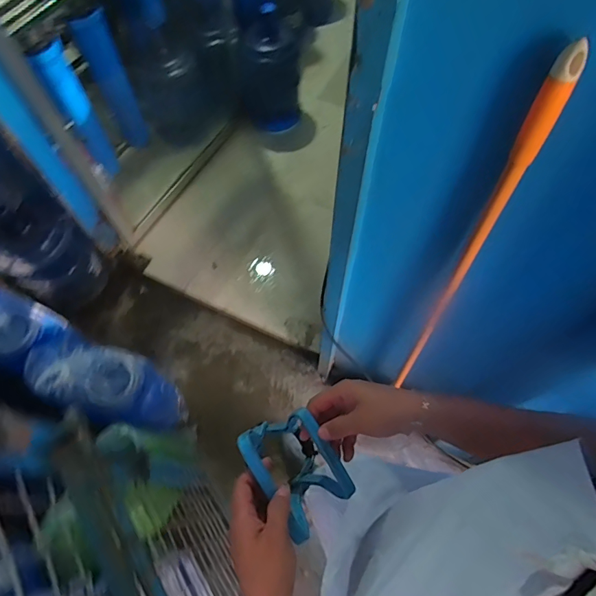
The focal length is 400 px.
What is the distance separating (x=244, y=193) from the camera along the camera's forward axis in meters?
1.761

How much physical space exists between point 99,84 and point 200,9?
52.3 centimetres

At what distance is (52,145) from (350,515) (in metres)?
1.234

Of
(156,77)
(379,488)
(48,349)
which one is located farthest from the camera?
(156,77)

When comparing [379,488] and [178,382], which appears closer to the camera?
[379,488]

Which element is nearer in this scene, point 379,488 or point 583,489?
point 583,489

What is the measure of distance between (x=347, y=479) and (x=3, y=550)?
12.63 inches

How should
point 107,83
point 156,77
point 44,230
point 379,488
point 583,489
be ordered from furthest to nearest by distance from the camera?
point 156,77 → point 107,83 → point 44,230 → point 379,488 → point 583,489

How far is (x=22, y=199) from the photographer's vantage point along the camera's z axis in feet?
4.102

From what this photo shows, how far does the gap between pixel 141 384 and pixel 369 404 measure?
815mm

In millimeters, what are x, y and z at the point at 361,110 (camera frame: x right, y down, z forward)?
(73, -214, 462)

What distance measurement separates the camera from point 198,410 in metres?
1.390

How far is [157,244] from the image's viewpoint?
5.409ft

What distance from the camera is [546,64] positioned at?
400 mm

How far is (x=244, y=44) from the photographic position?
1680mm

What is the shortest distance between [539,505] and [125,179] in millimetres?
2133

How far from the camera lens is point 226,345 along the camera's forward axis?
154.5 centimetres

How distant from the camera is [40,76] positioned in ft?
3.619

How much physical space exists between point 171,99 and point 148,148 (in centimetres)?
26.9

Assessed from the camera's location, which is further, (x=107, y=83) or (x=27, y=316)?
(x=107, y=83)

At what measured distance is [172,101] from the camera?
1.789 m

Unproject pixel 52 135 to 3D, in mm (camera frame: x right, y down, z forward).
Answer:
(-700, -463, 1153)

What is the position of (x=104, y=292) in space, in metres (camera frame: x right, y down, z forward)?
(-0.755, -0.023, 1.573)
